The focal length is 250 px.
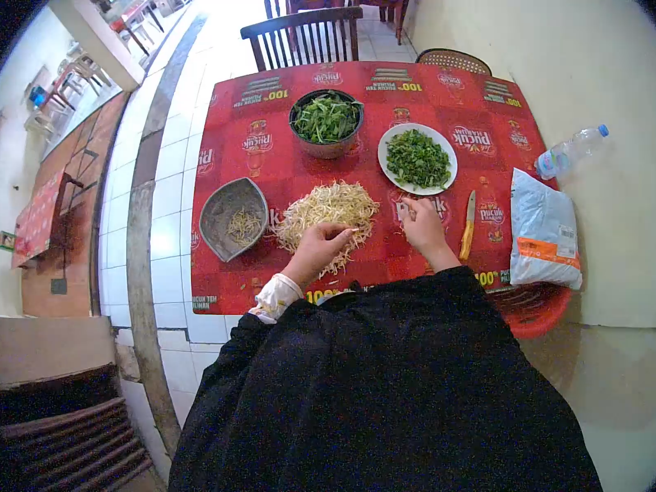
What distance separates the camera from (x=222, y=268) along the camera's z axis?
628 mm

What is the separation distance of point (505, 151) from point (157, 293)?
194.5 centimetres

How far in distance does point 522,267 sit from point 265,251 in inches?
26.77

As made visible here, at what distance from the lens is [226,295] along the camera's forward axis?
0.62 meters

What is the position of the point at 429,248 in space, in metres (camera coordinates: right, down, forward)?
(0.176, 0.003, 0.415)

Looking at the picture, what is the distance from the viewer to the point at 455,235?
23.53 inches

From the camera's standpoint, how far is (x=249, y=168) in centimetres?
65.5

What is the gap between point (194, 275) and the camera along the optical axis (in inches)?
24.66

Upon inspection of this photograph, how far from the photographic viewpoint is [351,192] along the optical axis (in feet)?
1.99

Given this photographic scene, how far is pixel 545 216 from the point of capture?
493mm

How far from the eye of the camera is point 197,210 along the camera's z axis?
65.0 cm

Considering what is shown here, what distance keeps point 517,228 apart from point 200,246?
876 millimetres

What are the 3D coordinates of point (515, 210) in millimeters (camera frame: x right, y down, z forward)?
(518, -105, 552)

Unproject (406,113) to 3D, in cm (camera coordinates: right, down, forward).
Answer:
(22.8, -40.0, 65.4)

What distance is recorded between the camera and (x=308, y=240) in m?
0.41

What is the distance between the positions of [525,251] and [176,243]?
1.74 metres
